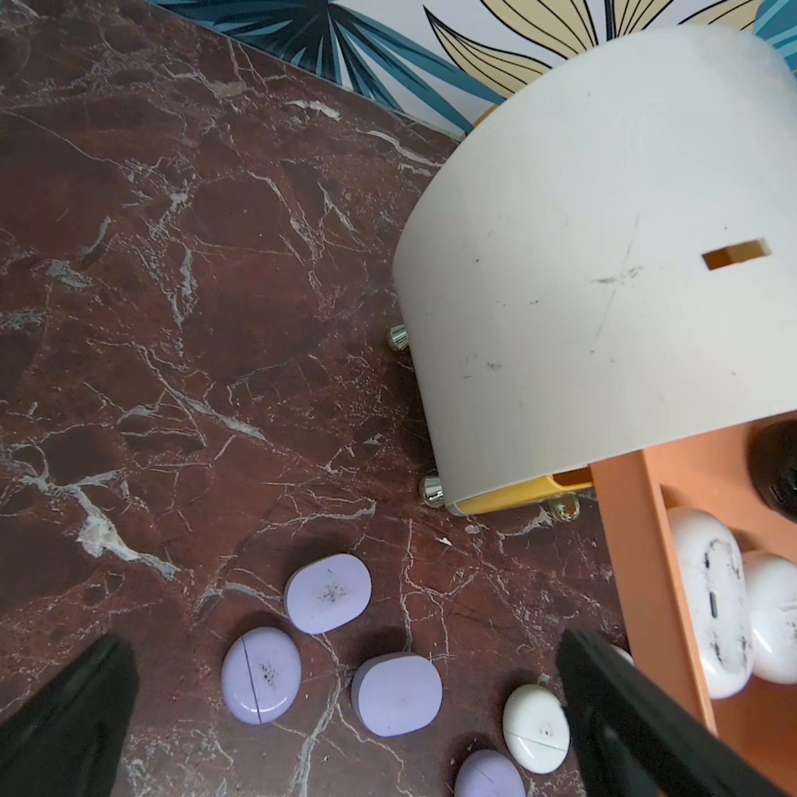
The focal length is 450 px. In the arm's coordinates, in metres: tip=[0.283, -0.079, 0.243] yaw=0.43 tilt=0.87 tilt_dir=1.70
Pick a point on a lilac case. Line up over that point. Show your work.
Lilac case: at (260, 665)
Going straight down, the gripper lands at: (233, 597)
Offset right in the image ≈ 0.016 m
Offset up in the image ≈ -0.036 m
Image right, in the arm's axes = (cos(yaw), sin(yaw)) = (cos(0.43), sin(0.43)) = (0.909, 0.417)
Image up, in the arm's axes = (-sin(yaw), cos(yaw)) = (-0.417, 0.909)
Move = offset right × image right + offset up × image up = 0.016 × (0.909, 0.417) + (-0.036) × (-0.417, 0.909) = (0.030, -0.026) m
New position = tip + move = (0.283, -0.079) + (0.030, -0.026) = (0.313, -0.105) m
Distance to move = √(0.030² + (-0.026)²) = 0.040 m
Already lined up (within 0.02 m)? 0.040 ≥ 0.02, so no
